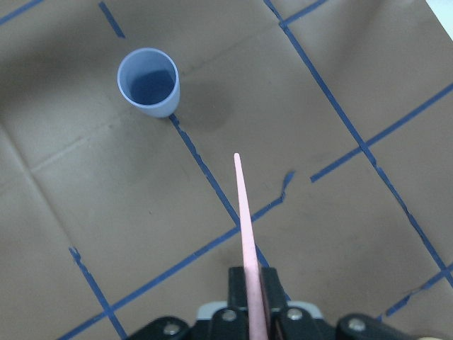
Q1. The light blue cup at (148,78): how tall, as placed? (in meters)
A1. roughly 0.105 m

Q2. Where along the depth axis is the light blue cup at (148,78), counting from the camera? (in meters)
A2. roughly 0.506 m

